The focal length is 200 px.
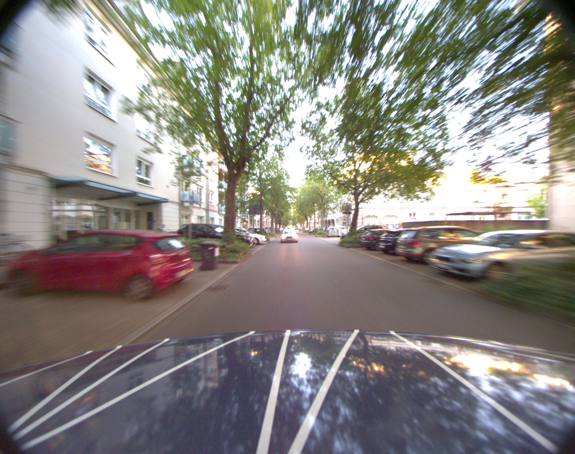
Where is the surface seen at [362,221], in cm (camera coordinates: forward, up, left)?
(3242, 120, -1181)

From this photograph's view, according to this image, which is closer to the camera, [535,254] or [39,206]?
[535,254]

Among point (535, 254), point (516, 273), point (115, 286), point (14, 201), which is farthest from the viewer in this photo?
point (14, 201)

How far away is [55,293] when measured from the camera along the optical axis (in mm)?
4139

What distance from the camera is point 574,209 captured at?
1378cm

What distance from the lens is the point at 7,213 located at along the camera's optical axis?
6360mm

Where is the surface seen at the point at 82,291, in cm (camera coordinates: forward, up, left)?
(415, -127, 423)

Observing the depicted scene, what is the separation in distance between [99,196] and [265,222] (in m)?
62.6

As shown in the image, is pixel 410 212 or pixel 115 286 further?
pixel 410 212

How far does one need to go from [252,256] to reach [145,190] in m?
7.81

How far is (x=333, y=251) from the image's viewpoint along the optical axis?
13895 mm

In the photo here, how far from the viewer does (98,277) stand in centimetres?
416

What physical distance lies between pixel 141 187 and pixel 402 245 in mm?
14557

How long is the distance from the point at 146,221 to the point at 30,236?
7325mm

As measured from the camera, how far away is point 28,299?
415cm

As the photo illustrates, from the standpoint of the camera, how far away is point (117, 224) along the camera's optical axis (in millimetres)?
12167

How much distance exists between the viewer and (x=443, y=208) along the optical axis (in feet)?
106

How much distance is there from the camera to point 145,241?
457 cm

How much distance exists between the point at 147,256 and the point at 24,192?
6.55 meters

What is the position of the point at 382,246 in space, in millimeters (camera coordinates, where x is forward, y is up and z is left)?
(11451, -962, -5327)

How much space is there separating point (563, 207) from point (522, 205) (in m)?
25.2

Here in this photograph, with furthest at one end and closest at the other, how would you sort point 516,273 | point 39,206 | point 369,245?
point 369,245 → point 39,206 → point 516,273
